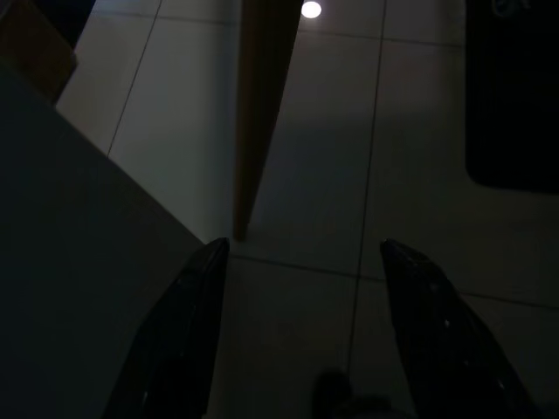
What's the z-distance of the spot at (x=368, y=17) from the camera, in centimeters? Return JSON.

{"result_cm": 87.8}

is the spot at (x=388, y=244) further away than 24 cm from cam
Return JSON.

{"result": false}

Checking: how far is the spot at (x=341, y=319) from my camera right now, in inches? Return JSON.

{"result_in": 26.3}

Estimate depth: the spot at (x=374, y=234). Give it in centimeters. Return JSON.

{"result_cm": 71.6}

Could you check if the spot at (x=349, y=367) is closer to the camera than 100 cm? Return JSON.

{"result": true}

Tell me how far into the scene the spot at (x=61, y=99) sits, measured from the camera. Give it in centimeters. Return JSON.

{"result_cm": 85.1}

